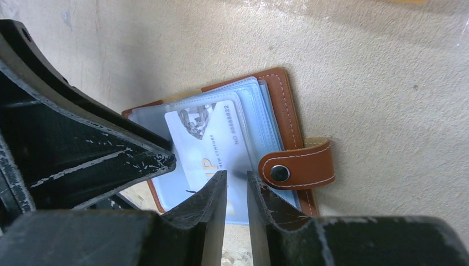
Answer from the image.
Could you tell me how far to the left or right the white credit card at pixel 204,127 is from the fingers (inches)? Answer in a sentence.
It comes to 0.8 inches to the left.
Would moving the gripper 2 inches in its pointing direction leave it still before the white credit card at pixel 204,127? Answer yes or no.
No.
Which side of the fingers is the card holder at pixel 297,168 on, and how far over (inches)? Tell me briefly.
Something like 1.3 inches to the right.
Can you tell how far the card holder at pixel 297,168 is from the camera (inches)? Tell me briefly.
5.0 inches.
